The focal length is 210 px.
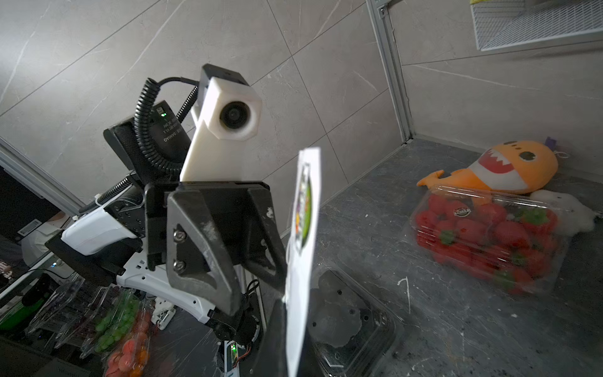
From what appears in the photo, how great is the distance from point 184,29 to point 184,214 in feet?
1.92

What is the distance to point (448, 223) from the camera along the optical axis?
1.305ft

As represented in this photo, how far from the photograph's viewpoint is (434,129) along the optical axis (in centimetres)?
70.8

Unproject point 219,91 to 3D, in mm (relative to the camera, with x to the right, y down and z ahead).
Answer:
(-44, -56, 130)

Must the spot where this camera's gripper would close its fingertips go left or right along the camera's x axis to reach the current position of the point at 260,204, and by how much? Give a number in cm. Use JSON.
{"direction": "left", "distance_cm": 2.4}

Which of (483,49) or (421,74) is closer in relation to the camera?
(483,49)

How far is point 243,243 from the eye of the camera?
17.9cm

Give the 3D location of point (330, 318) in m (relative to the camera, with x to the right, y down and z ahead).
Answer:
(0.074, 0.223, 0.390)

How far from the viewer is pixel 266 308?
56.2 cm

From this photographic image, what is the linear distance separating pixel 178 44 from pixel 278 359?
0.67 m

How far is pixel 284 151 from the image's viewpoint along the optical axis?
2.333ft

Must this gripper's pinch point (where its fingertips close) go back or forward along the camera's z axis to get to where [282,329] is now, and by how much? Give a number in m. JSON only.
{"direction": "back", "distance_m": 0.022}

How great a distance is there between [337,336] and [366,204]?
0.38 m

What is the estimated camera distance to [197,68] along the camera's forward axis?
558 mm

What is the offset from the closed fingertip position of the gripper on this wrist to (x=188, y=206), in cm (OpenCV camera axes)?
(-6.5, -4.0, 3.9)

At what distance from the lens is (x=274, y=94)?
638 mm

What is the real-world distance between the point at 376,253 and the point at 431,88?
1.634ft

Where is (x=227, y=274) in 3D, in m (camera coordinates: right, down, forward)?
(-0.033, 0.042, 0.111)

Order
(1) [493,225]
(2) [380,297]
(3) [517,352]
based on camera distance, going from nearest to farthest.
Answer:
(3) [517,352], (1) [493,225], (2) [380,297]

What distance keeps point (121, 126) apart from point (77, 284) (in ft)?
2.30

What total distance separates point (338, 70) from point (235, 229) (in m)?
0.65

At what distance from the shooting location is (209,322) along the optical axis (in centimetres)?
43.8

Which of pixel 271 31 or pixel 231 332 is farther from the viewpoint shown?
pixel 271 31

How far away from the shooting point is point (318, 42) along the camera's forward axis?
0.62m

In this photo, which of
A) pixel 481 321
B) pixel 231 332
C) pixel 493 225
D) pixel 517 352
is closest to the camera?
pixel 517 352

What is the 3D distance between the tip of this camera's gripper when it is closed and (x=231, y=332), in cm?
48.6

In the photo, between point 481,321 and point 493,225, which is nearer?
point 481,321
